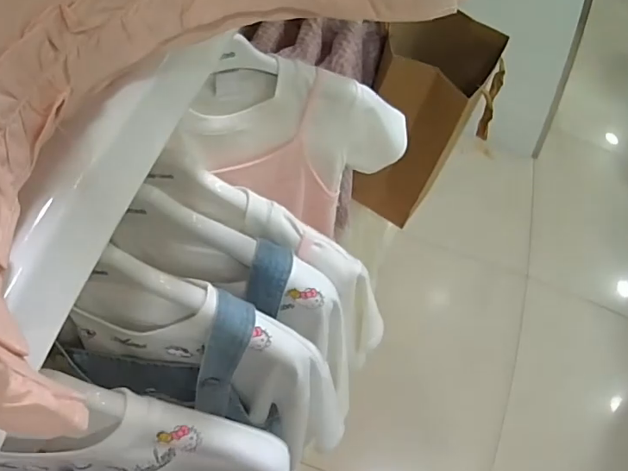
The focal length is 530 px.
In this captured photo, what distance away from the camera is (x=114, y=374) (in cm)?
47.7

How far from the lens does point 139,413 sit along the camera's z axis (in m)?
0.318

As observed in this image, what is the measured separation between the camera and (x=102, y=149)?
17.5 cm

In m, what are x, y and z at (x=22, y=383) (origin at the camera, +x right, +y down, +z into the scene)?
(-0.048, 0.024, 0.076)

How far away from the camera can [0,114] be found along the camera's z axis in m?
0.120

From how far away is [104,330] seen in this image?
0.433 metres

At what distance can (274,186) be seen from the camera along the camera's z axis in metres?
0.655

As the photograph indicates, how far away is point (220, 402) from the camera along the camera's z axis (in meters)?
0.488

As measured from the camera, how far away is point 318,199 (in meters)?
0.693

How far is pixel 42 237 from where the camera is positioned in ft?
0.497
